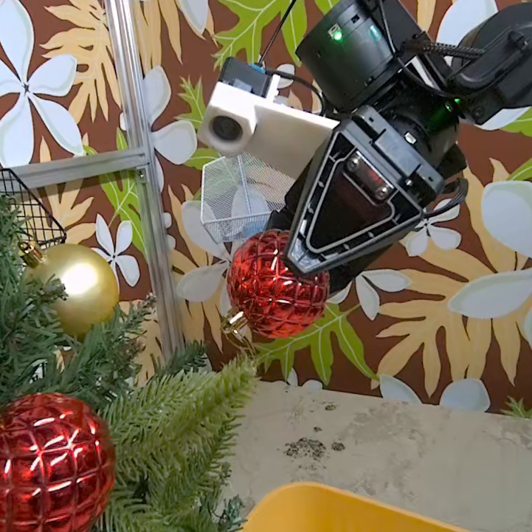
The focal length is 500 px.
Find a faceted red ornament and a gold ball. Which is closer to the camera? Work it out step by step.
Faceted red ornament: at (40, 471), depth ≈ 17.0 cm
Gold ball: at (74, 266), depth ≈ 28.1 cm
Depths: 17.0 < 28.1
Answer: faceted red ornament
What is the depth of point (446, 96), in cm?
33.4
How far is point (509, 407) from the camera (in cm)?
75.6
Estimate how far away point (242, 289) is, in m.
0.256
